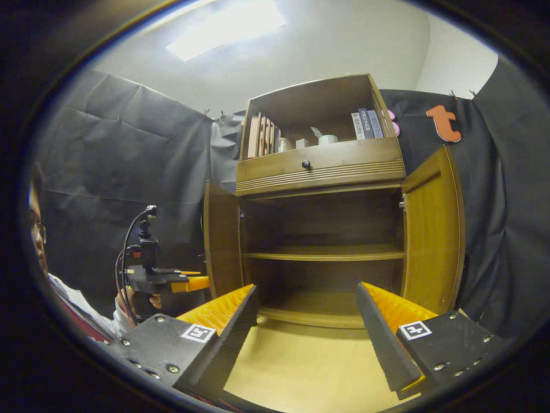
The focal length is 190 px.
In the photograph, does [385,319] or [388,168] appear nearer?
[385,319]

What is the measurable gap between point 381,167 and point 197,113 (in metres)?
1.173

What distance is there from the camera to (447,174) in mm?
168

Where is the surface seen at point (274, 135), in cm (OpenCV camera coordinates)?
(-1.5, -49.0, 105.2)

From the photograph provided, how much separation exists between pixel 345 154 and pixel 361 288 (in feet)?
1.600

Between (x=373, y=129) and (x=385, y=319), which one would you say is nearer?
(x=385, y=319)

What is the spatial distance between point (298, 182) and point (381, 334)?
526 mm

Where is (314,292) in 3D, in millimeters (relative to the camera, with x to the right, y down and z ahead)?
(195, 519, 858)

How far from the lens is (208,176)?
3.485ft

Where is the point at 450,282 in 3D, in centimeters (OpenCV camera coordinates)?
(24.0, 12.3, 14.7)

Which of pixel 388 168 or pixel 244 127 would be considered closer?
pixel 388 168

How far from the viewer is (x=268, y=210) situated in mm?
886

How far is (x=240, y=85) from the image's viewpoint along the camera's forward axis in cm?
120.9

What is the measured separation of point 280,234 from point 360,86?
95.8 cm

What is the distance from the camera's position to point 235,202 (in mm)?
651

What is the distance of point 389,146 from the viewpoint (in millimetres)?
449

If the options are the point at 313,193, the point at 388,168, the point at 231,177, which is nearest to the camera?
the point at 388,168

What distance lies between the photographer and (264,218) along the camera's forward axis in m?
0.838

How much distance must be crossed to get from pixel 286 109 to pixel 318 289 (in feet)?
3.782

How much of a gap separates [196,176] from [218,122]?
587 millimetres

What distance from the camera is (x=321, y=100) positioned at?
2.567ft

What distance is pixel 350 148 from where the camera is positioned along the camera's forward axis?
19.92 inches

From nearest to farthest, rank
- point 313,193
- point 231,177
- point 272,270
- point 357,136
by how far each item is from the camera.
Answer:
1. point 313,193
2. point 357,136
3. point 272,270
4. point 231,177
